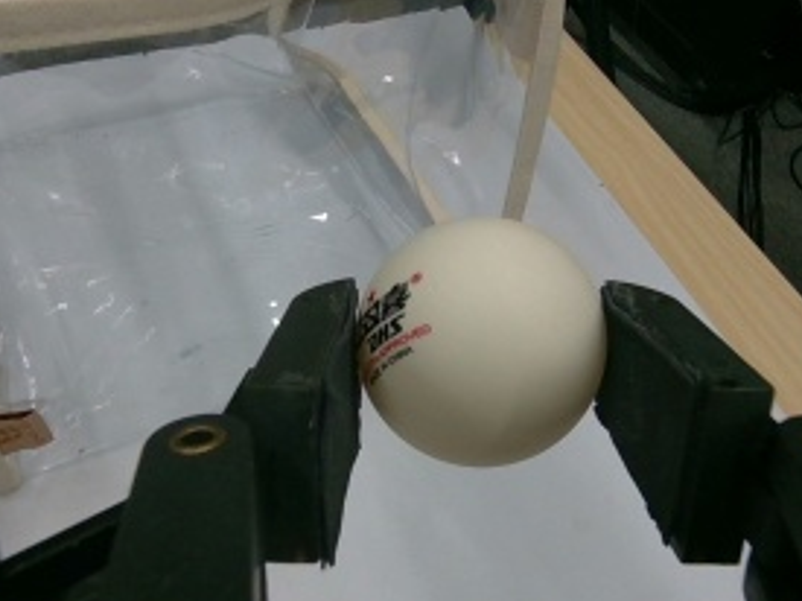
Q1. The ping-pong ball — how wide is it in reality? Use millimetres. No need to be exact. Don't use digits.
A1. Thirty-four millimetres.

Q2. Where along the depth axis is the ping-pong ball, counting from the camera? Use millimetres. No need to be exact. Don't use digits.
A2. Eighty-one millimetres.

